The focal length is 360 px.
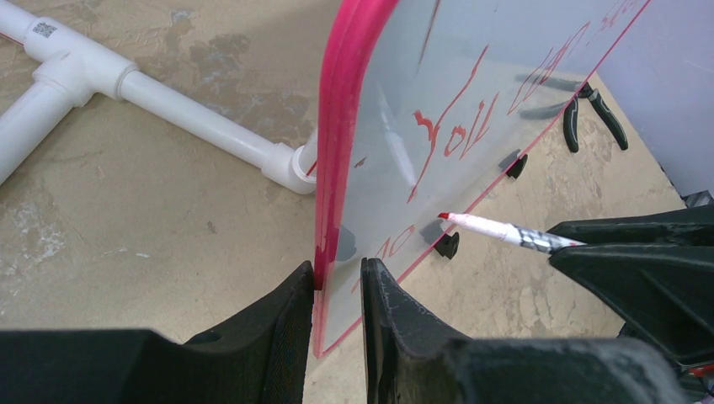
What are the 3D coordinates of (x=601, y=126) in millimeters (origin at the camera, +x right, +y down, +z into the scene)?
(368, -121, 551)

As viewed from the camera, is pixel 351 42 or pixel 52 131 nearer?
pixel 351 42

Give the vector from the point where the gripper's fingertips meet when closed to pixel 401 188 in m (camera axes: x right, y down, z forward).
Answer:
(0.021, -0.030, -0.024)

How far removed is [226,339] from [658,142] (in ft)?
2.54

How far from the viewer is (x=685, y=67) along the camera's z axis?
0.54 m

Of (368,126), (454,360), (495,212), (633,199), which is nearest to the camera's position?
(454,360)

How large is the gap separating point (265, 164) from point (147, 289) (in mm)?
132

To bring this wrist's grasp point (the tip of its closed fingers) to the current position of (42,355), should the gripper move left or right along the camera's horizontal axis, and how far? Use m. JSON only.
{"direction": "left", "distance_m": 0.021}

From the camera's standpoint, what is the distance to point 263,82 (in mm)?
351

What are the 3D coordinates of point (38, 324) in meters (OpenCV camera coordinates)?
(-0.218, 0.080, 0.240)

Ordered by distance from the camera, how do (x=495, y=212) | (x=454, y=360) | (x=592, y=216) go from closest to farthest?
(x=454, y=360) → (x=495, y=212) → (x=592, y=216)

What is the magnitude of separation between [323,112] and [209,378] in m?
0.04

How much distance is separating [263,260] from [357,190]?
0.772 ft

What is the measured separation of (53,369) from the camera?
1.23 inches

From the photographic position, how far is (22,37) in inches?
10.21

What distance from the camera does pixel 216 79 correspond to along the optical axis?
1.095ft

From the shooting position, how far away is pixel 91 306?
0.831ft

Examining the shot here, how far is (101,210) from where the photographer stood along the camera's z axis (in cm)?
27.1

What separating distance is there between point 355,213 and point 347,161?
3.0cm

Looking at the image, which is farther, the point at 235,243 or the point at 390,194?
the point at 235,243

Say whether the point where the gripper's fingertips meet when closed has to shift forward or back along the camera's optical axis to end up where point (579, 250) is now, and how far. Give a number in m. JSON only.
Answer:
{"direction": "forward", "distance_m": 0.020}

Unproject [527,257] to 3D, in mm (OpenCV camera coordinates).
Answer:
(194, 62, 424)

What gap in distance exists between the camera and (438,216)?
0.733 ft

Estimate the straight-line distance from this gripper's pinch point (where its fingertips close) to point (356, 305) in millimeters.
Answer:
89

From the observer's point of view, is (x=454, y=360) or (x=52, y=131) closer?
(x=454, y=360)

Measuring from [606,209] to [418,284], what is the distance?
1.085 ft

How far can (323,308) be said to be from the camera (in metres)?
0.16
